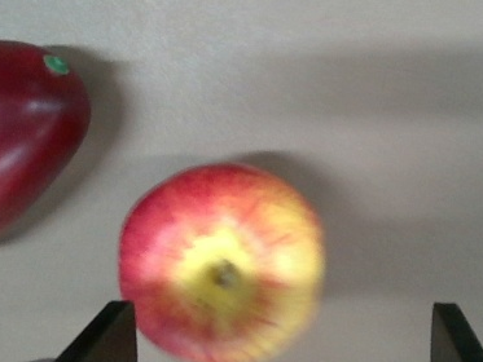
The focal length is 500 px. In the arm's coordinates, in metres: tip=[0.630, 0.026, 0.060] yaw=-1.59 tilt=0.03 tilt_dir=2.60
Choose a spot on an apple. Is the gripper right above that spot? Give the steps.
Apple: pixel (223, 251)
Spot straight below the gripper: (285, 318)
Offset right in the image ≈ -0.019 m
Offset up in the image ≈ 0.025 m
Image right, in the arm's axes = (cos(yaw), sin(yaw)) = (cos(-1.59), sin(-1.59)) = (-0.019, -1.000)
Image up, in the arm's axes = (-sin(yaw), cos(yaw)) = (1.000, -0.019)
Move = offset right × image right + offset up × image up = -0.019 × (-0.019, -1.000) + 0.025 × (1.000, -0.019) = (0.025, 0.019) m
Target = tip + move = (0.630, 0.026) + (0.025, 0.019) = (0.655, 0.045) m
Distance to move = √(0.025² + 0.019²) = 0.031 m
Lined up (within 0.02 m)? 0.031 ≥ 0.02, so no
